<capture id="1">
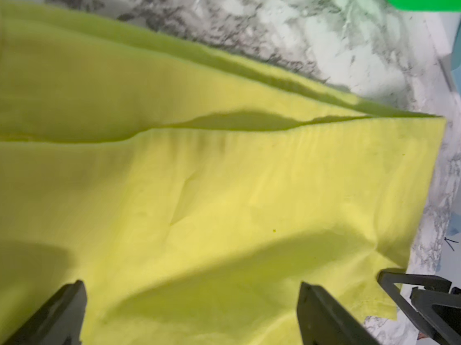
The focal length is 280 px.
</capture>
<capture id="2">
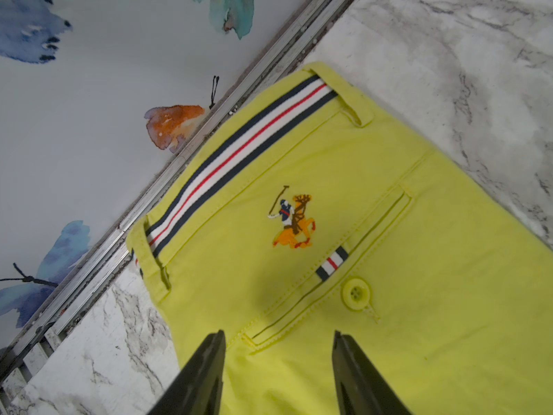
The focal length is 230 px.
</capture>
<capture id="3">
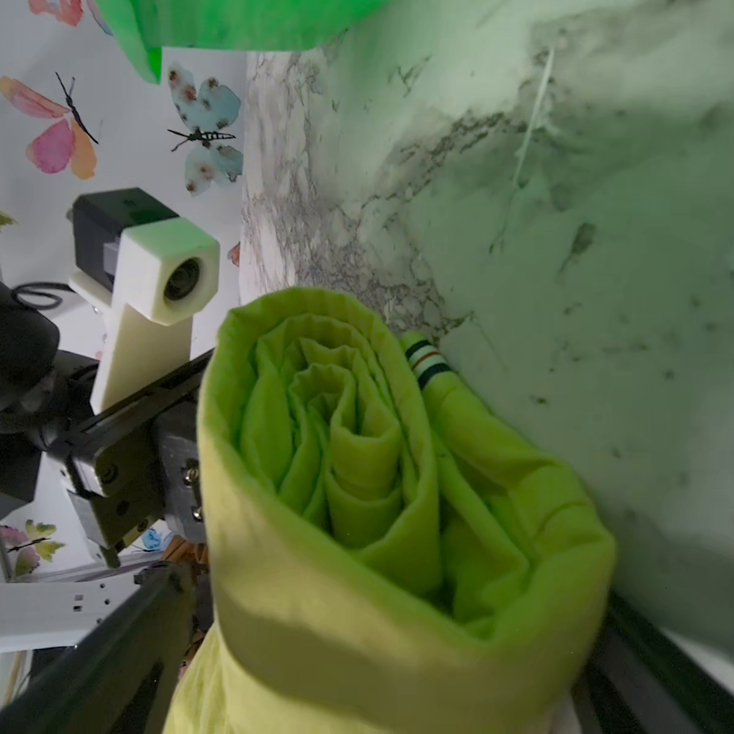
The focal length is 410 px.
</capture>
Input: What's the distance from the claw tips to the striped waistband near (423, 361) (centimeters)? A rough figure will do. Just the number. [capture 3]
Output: 7
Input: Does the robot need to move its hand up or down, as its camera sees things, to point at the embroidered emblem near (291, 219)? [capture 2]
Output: up
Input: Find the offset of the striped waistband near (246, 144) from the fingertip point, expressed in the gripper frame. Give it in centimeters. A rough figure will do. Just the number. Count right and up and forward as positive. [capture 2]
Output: (-2, 5, 12)
